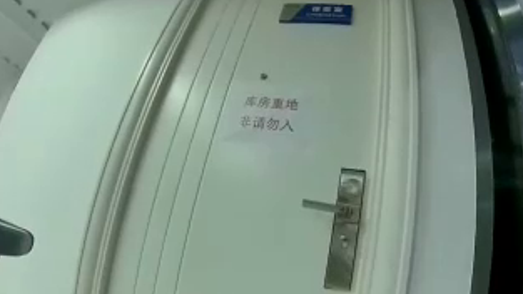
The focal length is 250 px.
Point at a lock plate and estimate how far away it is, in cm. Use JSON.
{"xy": [345, 226], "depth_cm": 68.7}
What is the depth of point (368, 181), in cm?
71.6
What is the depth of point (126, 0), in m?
1.202
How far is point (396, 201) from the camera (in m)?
0.649
